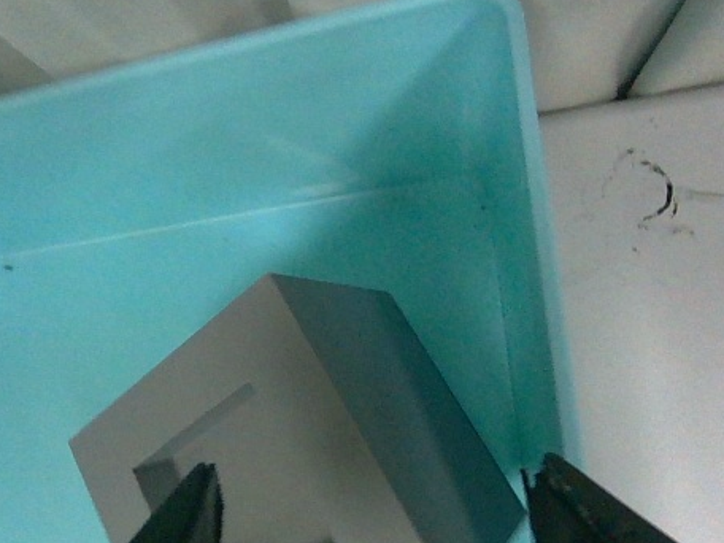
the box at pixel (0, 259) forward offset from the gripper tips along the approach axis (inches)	8
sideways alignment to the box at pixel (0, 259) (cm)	16 to the left
